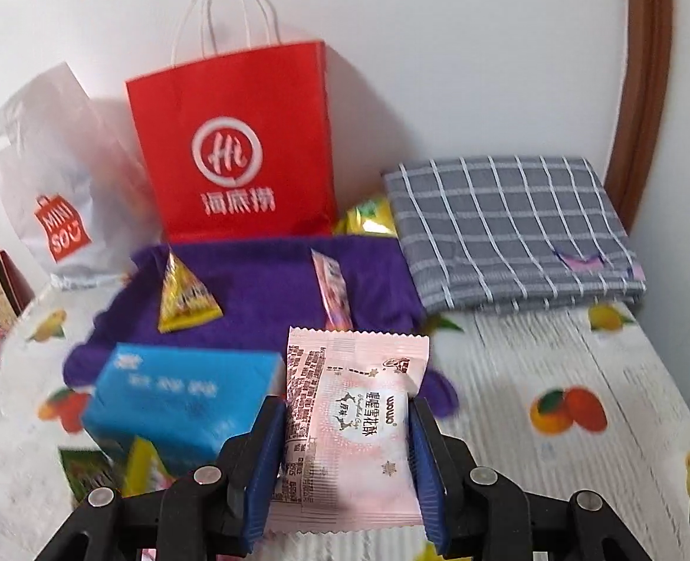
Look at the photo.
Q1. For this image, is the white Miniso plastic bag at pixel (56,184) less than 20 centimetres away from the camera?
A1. No.

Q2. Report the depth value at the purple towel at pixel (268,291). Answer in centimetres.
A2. About 41.0 centimetres.

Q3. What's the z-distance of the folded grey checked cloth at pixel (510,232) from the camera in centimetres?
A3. About 42.1 centimetres.

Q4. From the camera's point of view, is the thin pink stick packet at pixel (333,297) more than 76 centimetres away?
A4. No.

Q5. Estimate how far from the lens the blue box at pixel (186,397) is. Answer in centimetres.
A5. About 22.5 centimetres.

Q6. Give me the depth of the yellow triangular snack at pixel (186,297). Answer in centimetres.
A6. About 36.5 centimetres.

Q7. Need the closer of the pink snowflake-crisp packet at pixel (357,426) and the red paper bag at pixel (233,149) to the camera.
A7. The pink snowflake-crisp packet.

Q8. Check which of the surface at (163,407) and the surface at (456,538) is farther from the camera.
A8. The surface at (163,407).

